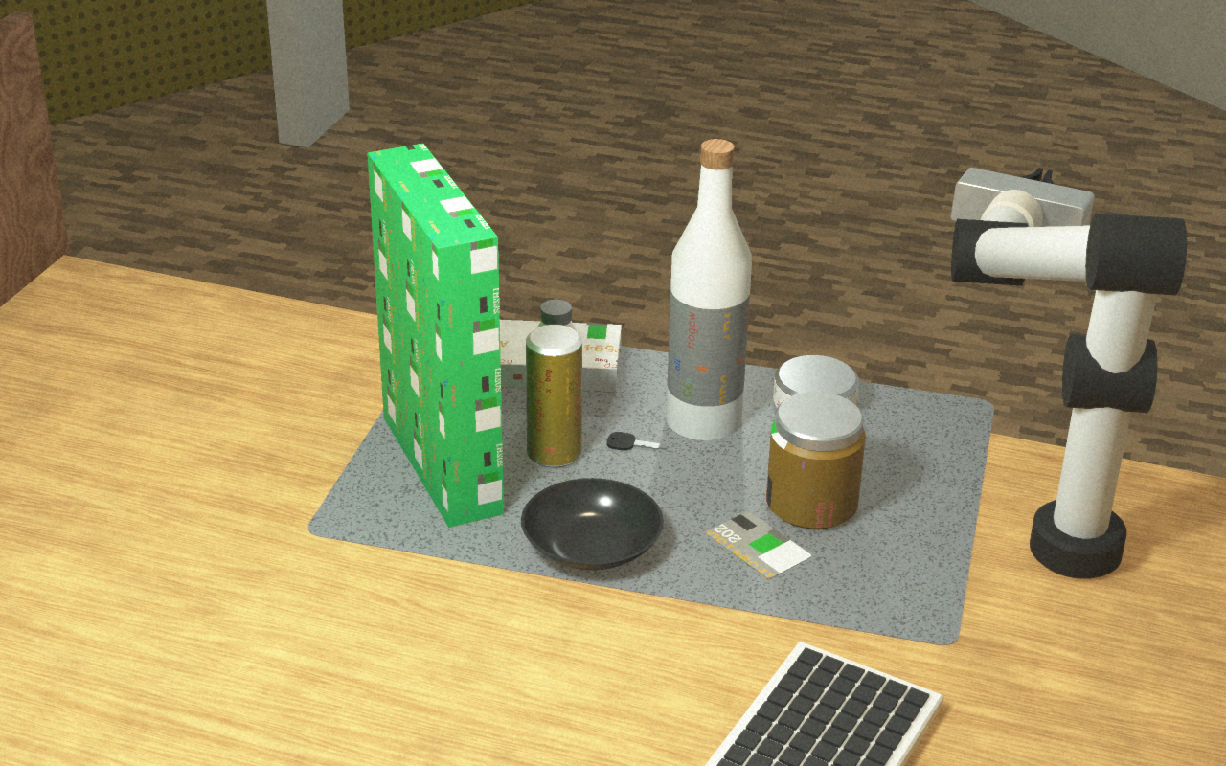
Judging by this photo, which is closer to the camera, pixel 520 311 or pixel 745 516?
pixel 745 516

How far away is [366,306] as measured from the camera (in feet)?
12.757

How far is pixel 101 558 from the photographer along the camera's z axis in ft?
5.499

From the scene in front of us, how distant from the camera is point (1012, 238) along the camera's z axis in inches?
68.60

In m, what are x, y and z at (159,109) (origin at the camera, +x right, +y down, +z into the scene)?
(-1.134, -0.684, 4.684)

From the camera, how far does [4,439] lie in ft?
6.006

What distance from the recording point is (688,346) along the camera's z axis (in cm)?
179.4

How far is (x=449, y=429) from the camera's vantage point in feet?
5.455

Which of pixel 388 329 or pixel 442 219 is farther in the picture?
pixel 388 329

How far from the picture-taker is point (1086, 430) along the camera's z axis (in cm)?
160.9

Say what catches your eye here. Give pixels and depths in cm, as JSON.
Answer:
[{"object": "bottle", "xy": [709, 308], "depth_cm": 176.4}, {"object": "key", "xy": [629, 441], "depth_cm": 183.7}]

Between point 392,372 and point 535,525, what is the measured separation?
0.221 m

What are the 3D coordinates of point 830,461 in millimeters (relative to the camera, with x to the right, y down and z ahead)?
(195, 70, 1679)

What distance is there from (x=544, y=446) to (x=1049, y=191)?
0.609 meters

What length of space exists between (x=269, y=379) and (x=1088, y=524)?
83.0 cm

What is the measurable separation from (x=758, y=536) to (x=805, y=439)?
0.107 m

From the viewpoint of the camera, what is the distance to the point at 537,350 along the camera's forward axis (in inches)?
68.23
